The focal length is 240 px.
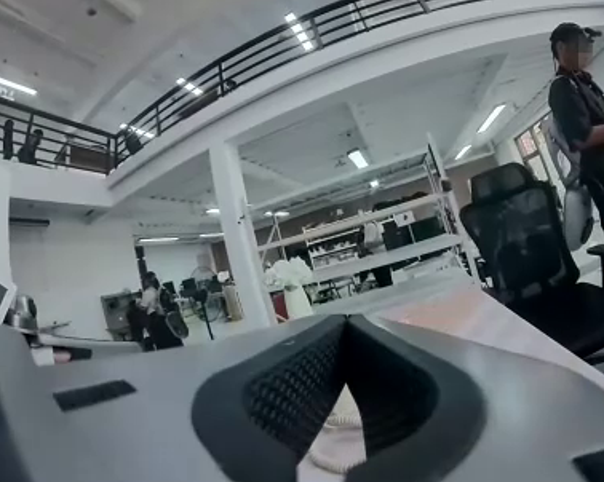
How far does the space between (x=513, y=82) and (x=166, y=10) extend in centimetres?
608.5

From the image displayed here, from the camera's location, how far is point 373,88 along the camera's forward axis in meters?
1.926

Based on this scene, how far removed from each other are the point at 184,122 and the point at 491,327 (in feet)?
10.507

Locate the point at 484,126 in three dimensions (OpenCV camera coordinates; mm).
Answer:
(3174, -1932, 3138)

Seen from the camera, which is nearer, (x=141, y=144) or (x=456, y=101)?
(x=456, y=101)

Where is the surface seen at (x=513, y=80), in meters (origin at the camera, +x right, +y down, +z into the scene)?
(3.035, -2.268, 2.161)

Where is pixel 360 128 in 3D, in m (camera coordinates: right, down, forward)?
(0.763, -1.526, 2.972)

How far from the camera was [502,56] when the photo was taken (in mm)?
1534

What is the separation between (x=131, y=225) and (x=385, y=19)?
5.600 metres

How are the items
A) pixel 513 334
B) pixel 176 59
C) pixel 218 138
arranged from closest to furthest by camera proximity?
pixel 513 334 < pixel 218 138 < pixel 176 59

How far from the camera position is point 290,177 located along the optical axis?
4775 millimetres

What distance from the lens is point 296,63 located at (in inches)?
77.08

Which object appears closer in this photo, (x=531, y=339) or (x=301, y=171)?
(x=531, y=339)

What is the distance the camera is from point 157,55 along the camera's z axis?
131.79 inches

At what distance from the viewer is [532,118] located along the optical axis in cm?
289.3

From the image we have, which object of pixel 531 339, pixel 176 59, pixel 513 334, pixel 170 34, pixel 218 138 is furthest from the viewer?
pixel 176 59

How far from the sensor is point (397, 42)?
1611 millimetres

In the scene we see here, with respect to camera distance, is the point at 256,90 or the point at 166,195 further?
the point at 166,195

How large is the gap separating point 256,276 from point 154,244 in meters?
4.095

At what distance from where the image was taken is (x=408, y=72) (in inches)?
67.27

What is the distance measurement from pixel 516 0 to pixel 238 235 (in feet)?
12.053

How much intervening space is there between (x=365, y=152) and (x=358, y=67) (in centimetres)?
209.9

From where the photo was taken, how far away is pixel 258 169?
3.878 metres
